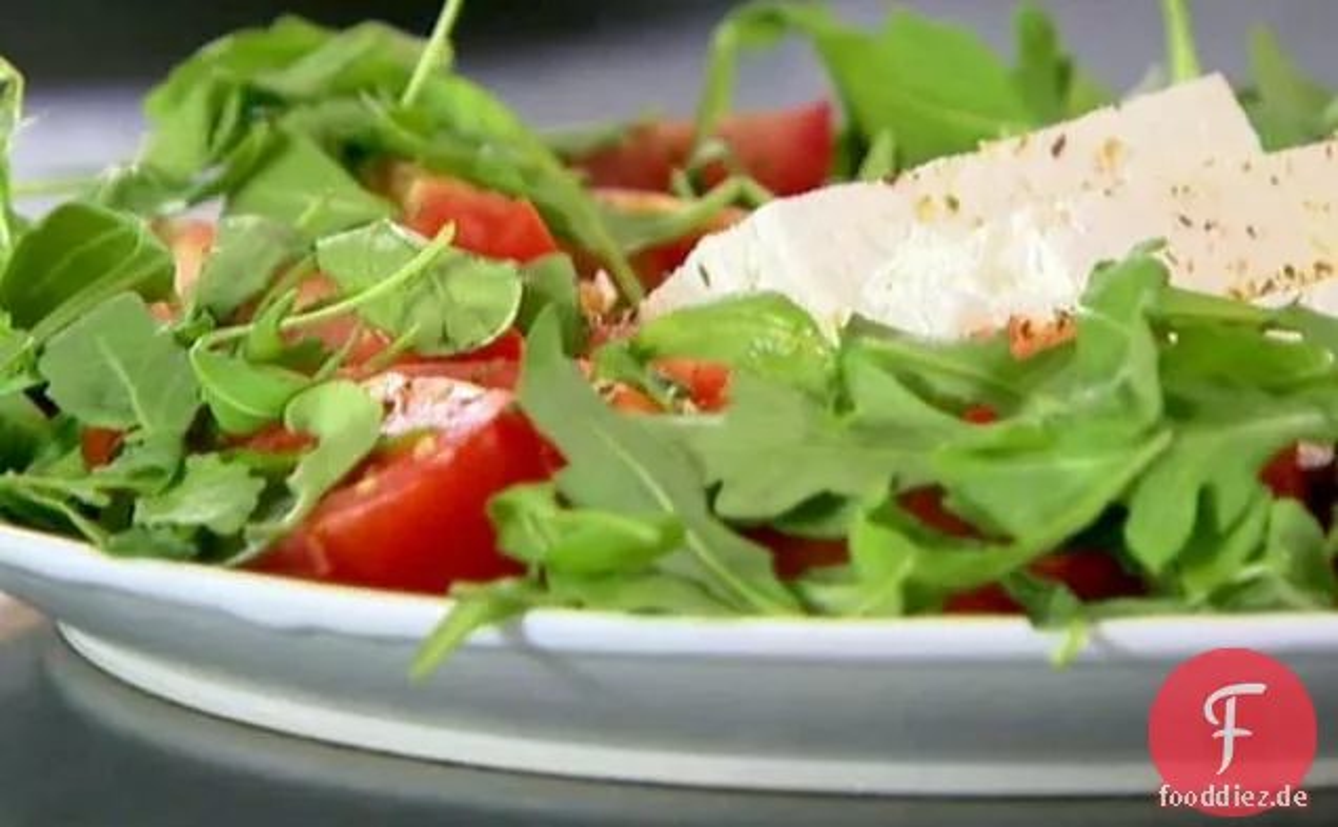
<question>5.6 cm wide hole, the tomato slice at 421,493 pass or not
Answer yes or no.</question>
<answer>Yes.</answer>
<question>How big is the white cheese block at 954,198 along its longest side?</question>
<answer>10.2 cm.</answer>
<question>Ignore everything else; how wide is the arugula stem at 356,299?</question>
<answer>0.2 cm.</answer>
